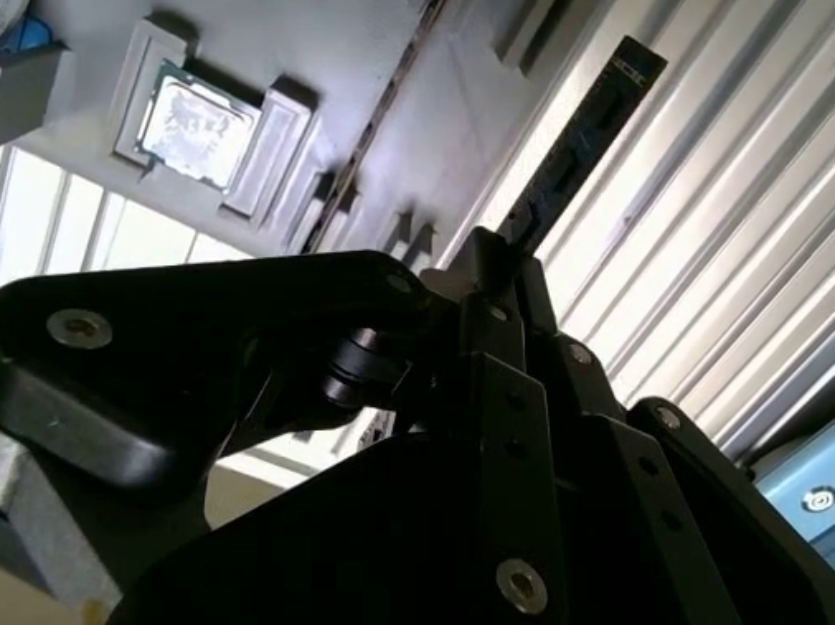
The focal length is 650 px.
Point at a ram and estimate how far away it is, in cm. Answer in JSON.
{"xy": [584, 134], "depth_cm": 13.4}
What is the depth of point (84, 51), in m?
0.234
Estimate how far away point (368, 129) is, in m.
0.251
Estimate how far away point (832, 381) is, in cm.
33.0
